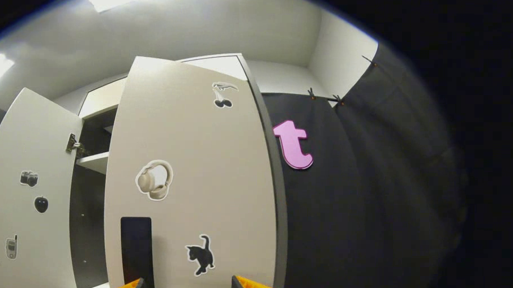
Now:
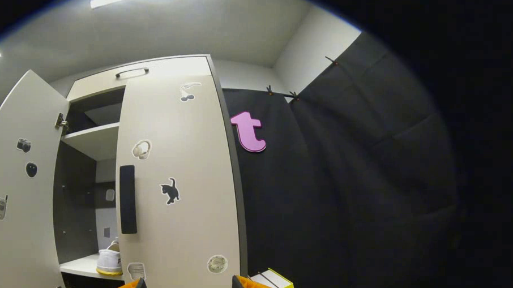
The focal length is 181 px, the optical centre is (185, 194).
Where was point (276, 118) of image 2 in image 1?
[322, 127]
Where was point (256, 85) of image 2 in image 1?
[295, 88]
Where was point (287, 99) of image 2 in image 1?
[331, 104]
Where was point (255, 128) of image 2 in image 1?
[300, 139]
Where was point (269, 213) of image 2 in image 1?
[311, 240]
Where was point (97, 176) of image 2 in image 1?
hidden
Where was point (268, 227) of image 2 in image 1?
[308, 255]
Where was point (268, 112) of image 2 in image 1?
[312, 120]
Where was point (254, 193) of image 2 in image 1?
[297, 218]
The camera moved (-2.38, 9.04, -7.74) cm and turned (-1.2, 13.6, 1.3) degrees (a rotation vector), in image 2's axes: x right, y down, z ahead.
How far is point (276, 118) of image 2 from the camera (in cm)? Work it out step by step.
Match in image 1: (322, 127)
Lens distortion: too large to triangulate
Depth ≈ 85.7 cm
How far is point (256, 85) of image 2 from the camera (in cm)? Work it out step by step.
Match in image 1: (295, 88)
Lens distortion: too large to triangulate
Depth ≈ 137.7 cm
